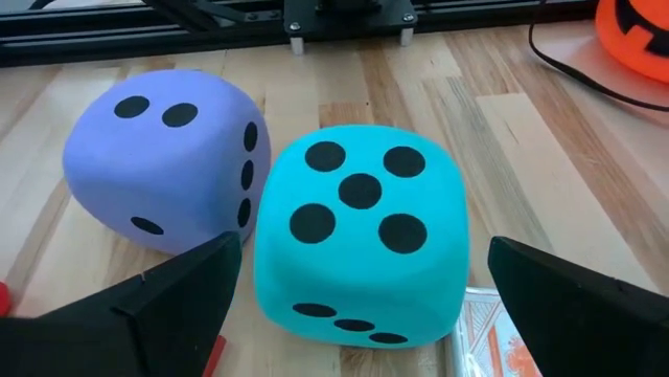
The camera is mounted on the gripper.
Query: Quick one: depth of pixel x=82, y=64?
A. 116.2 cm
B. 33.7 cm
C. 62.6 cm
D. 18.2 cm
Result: B.
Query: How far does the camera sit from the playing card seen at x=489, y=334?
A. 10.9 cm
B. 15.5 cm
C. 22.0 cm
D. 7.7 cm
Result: B.
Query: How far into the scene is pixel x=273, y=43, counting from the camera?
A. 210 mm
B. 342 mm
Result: B.
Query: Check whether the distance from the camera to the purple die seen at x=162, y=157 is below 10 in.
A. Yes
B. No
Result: A.
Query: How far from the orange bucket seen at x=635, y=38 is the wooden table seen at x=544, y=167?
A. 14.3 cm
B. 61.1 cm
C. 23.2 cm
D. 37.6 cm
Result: A.
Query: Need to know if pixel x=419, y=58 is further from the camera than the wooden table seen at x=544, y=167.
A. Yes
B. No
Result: A.
